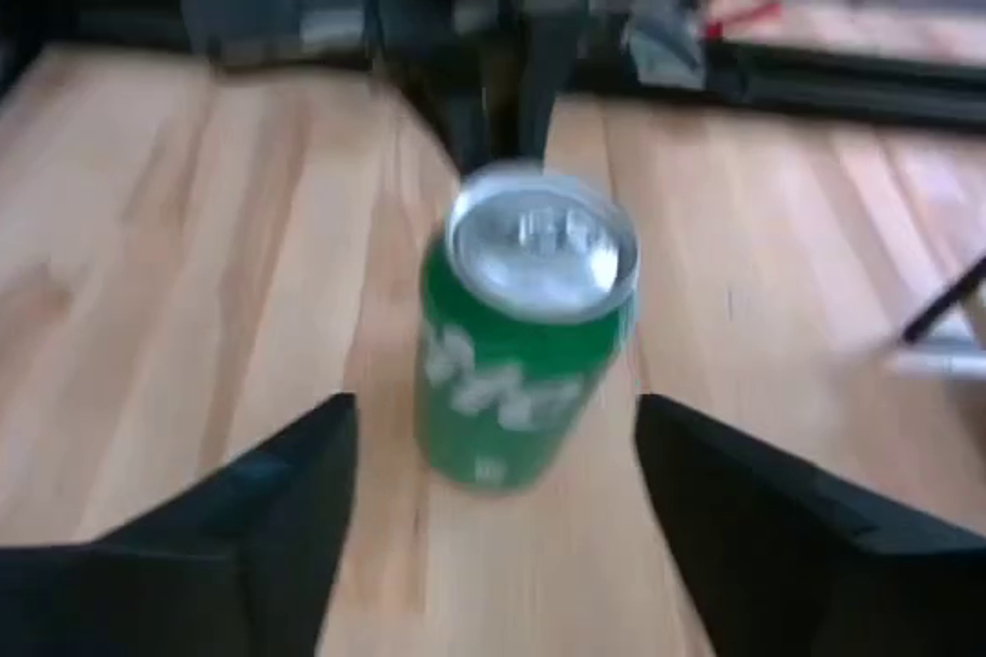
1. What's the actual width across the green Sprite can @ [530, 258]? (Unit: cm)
5.8
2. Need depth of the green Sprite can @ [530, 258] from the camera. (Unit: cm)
15.7
